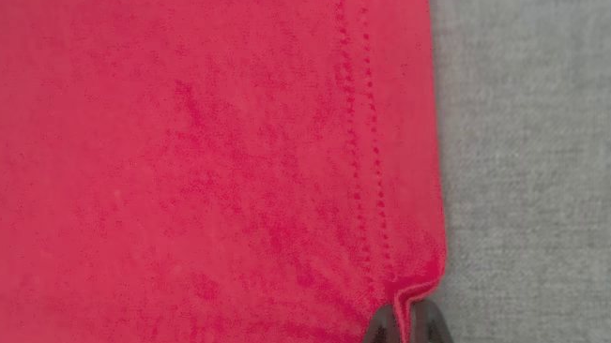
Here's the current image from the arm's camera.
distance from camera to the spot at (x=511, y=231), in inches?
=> Roughly 3.7 inches
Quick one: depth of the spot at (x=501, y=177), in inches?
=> Roughly 3.8 inches
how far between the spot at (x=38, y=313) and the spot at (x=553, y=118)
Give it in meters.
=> Roughly 0.163 meters
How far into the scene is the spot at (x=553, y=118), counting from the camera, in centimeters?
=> Roughly 9.1 centimeters
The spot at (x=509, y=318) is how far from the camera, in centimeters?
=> Roughly 9.5 centimeters
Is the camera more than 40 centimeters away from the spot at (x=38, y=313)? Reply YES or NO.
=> NO
